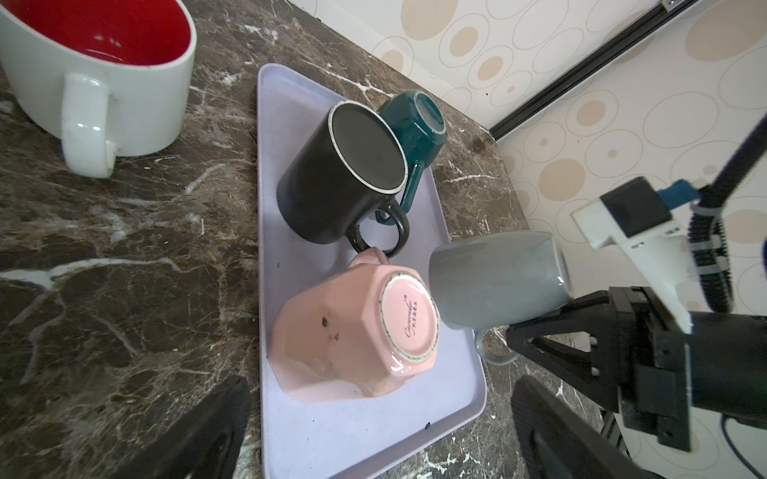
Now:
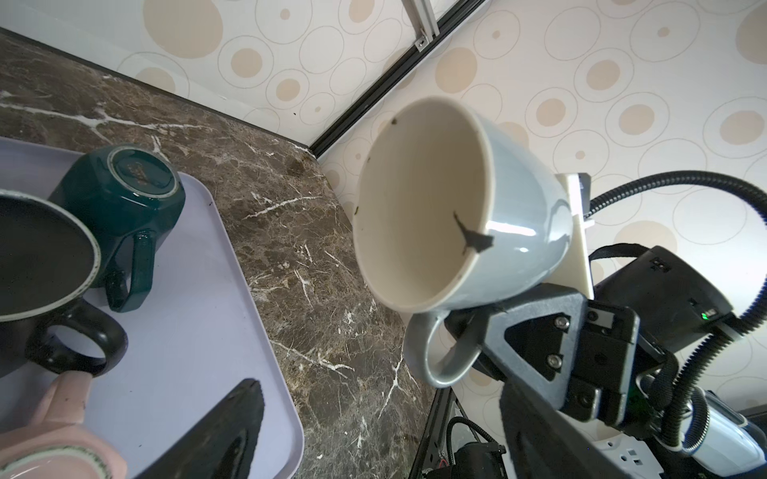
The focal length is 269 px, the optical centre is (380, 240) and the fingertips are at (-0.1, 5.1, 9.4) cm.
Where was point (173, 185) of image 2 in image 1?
[443, 127]
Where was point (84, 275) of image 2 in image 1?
[402, 178]
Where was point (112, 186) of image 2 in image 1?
[416, 117]
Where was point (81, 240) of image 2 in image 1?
[399, 154]
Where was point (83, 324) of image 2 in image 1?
[395, 214]
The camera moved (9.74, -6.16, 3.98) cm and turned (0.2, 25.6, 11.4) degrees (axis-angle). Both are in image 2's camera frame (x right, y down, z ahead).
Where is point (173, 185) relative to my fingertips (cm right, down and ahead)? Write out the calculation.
In image 1: (443, 127)
Lens distortion: small
Corrected for the turn = (443, 127) rotated by (-0.2, -25.6, -11.4) degrees = (297, 128)
Disparity in x = 297 - 173 = 124 px
Pixels from centre = 297 - 380 = -83 px
Depth = (focal length * move right - pixels from centre * move ahead) / disparity = (269 * 9.74 - (-83) * 3.98) / 124 = (2620.06 - (-330.34)) / 124 = 2950.4 / 124 = 23.8 cm
Right of the camera ~ -18.4 cm
Down from the camera ~ -4.5 cm
Offset = (right, down, depth) - fingertips = (-18.4, -4.5, 23.8) - (-0.1, 5.1, 9.4) = (-18.3, -9.6, 14.4) cm
If I closed now, would that point be between the fingertips? no
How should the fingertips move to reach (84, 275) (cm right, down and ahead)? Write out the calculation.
In image 1: (402, 178)
Lens distortion: small
Corrected for the turn = (402, 178) rotated by (-0.2, -25.6, -11.4) degrees = (264, 184)
Disparity in x = 264 - 84 = 180 px
Pixels from centre = 264 - 380 = -116 px
Depth = (focal length * move right - pixels from centre * move ahead) / disparity = (269 * 9.74 - (-116) * 3.98) / 180 = (2620.06 - (-461.68)) / 180 = 3081.74 / 180 = 17.1 cm
Right of the camera ~ -18.9 cm
Down from the camera ~ 2.1 cm
Offset = (right, down, depth) - fingertips = (-18.9, 2.1, 17.1) - (-0.1, 5.1, 9.4) = (-18.8, -3.0, 7.7) cm
If I closed now, would that point be between the fingertips? no
